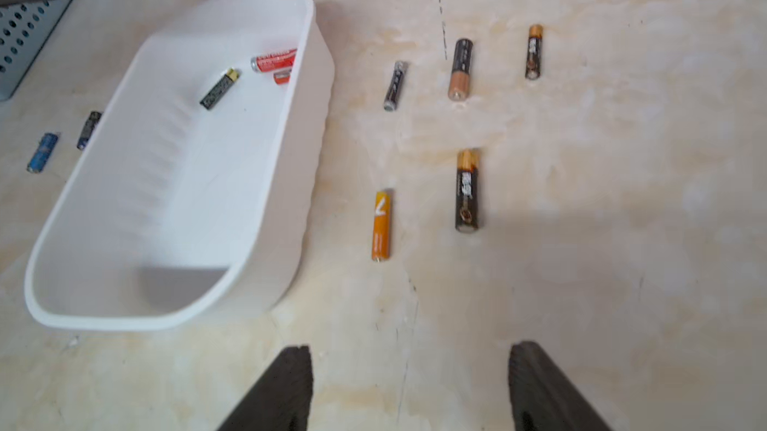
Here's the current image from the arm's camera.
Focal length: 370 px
Along the hand's own axes, what displacement gets it to the red battery at pixel 276,61? (in inches) Format: JSON Count right and down and forward as positive.
=> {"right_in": -4.8, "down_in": -0.6, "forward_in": 11.1}
What's the fingertip-to-target distance if the target is the orange-red battery at pixel 381,216? (in inches) Format: JSON
=> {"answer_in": 6.0}
Is the black-and-gold battery at pixel 469,157 beyond where the jaws end up after a 3.9 in advance along their pointing direction? Format: JSON
=> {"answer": true}
From the jaws, how far left or right is the black-and-gold battery at pixel 469,157? (in inches) Format: JSON Use signs: + is right.
=> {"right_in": 1.6}
